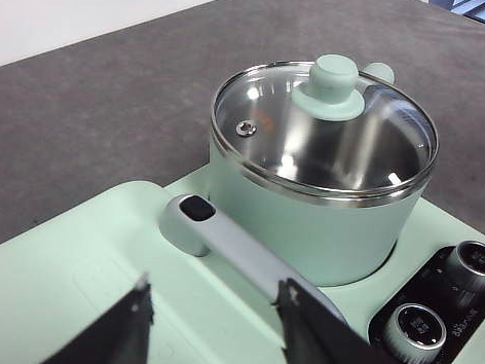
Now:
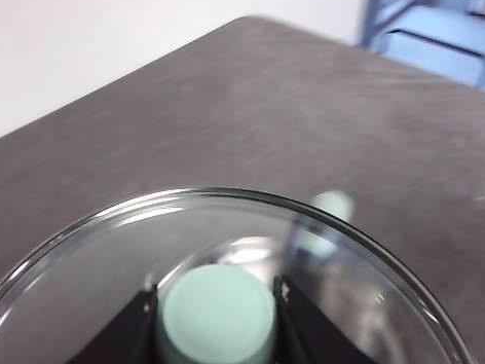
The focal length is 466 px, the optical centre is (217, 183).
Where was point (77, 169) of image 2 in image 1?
[157, 64]
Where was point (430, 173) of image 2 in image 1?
[475, 99]
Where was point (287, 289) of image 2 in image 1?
on the gripper
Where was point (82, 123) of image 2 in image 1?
[163, 34]
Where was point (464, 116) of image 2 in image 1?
out of view
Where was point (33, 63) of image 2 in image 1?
out of view
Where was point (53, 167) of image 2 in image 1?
[138, 61]
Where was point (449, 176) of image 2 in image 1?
out of view
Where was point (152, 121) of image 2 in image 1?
[224, 38]
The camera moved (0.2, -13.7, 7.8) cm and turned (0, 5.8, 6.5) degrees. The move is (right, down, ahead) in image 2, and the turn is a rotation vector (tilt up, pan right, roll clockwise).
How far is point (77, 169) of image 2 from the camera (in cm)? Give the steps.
Match in image 1: (157, 64)
Lens distortion: small
Without the rotation = (157, 64) rotated by (0, -5.8, -6.5) degrees = (95, 72)
Shift in y = 72 − 169 = -97 px
Pixels from centre = 72 − 183 = -111 px
Depth = (focal length × move down − pixels from centre × move ahead) / shift = (466 × (-13.7) − (-111) × 7.8) / (-97) = (-6384.2 − (-865.8)) / (-97) = -5518.4 / (-97) = 56.9 cm
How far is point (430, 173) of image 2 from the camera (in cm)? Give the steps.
Match in image 1: (475, 99)
Lens distortion: small
Without the rotation = (475, 99) rotated by (0, -5.8, -6.5) degrees = (406, 78)
Shift in y = 78 − 173 = -95 px
Pixels from centre = 78 − 183 = -105 px
Depth = (focal length × move down − pixels from centre × move ahead) / shift = (466 × (-13.7) − (-105) × 7.8) / (-95) = (-6384.2 − (-819)) / (-95) = -5565.2 / (-95) = 58.6 cm
